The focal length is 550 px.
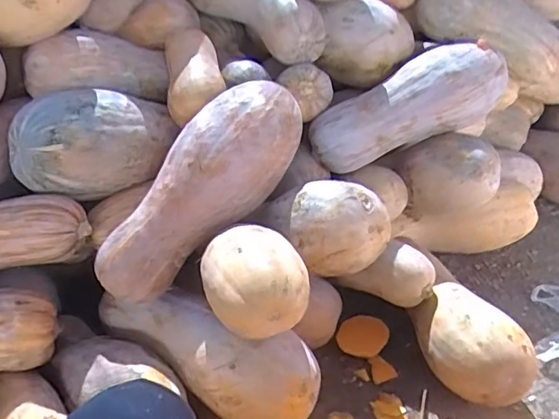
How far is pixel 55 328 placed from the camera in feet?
2.917

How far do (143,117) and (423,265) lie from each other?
0.572m

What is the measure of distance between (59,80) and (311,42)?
1.645 ft

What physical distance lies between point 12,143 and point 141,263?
0.921 feet

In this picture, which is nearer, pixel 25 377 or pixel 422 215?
pixel 25 377

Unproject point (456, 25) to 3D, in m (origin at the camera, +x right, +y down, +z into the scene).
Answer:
(0.400, -0.416, 1.250)

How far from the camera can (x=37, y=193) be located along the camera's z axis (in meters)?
0.905

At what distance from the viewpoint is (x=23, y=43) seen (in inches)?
37.98

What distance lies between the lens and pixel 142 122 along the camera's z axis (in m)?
1.011

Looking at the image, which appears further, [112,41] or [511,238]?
[511,238]

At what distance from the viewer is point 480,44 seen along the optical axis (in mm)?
1172

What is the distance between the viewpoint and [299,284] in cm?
76.3

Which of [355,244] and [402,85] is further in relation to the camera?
[402,85]

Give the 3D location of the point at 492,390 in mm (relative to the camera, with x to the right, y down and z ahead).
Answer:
(333, 283, 868)

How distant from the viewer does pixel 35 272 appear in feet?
3.391

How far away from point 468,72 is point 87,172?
0.765m

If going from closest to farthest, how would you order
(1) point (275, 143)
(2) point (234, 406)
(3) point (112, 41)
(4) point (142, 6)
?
(2) point (234, 406), (1) point (275, 143), (3) point (112, 41), (4) point (142, 6)

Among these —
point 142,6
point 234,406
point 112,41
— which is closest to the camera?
point 234,406

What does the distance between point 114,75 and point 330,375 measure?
68.7 centimetres

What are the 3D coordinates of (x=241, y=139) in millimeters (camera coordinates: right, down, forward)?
(-63, -115, 911)

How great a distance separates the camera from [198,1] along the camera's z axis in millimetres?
1303

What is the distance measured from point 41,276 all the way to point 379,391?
0.660 meters

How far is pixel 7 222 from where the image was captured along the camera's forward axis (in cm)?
84.5
